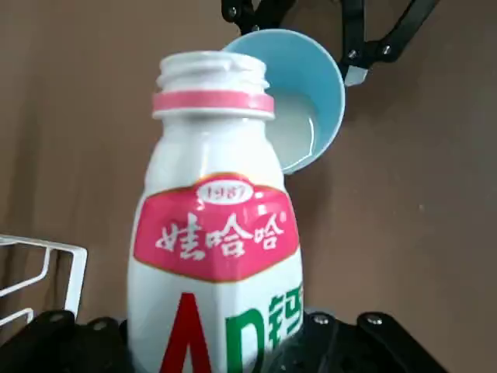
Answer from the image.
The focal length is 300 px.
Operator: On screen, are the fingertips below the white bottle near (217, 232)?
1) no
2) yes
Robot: 2) yes
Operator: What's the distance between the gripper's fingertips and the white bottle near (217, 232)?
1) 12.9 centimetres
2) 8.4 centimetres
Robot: 2) 8.4 centimetres
